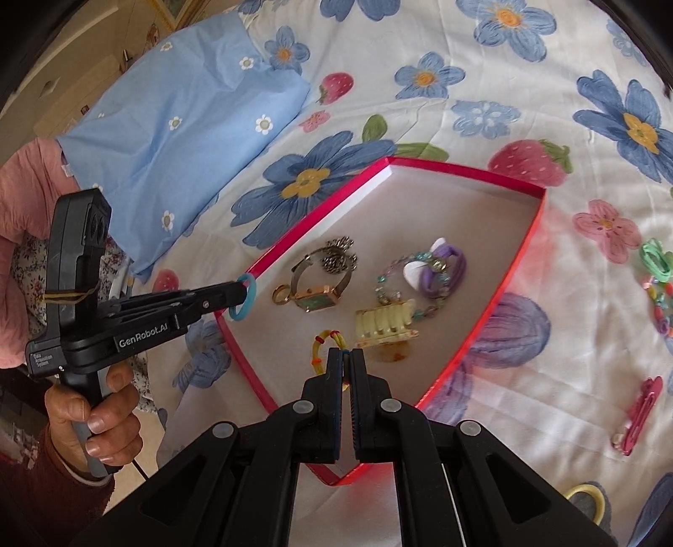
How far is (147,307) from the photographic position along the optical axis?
0.423ft

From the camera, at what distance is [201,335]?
10.05 inches

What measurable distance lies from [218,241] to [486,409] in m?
0.406

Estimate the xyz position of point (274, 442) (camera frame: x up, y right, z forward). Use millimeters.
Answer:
(-44, -19, 63)

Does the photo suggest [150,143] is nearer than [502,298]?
No

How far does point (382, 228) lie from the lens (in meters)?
0.263

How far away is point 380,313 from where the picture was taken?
164mm

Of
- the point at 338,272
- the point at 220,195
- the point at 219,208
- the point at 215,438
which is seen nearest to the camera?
the point at 215,438

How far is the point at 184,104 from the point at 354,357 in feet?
2.726

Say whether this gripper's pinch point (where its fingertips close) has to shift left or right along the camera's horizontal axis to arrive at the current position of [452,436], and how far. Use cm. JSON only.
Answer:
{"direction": "right", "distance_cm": 3.4}

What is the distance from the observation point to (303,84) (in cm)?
52.8

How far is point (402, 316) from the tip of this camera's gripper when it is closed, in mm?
50

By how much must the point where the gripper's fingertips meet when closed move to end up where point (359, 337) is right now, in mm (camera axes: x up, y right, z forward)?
(6, 10, 32)

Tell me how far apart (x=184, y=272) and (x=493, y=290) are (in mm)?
450

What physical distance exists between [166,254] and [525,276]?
1.978 feet

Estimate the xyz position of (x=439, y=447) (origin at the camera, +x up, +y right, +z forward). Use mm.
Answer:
(-49, 30, 64)

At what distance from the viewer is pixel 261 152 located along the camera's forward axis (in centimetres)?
53.6

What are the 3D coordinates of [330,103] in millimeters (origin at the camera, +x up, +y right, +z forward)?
(441, -27, 505)

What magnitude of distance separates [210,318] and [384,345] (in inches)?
7.75

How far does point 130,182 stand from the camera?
18.66 inches

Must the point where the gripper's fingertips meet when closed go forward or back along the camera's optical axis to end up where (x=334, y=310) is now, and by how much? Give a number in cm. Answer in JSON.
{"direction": "forward", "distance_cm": 9.0}

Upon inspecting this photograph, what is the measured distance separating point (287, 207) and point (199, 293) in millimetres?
234

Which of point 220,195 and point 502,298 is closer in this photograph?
point 502,298

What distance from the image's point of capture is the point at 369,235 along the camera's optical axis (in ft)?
0.865

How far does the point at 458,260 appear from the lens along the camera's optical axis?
187mm

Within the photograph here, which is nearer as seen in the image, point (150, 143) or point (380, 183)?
point (380, 183)

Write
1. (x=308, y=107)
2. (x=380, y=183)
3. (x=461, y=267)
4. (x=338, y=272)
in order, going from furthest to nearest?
(x=308, y=107) → (x=380, y=183) → (x=338, y=272) → (x=461, y=267)
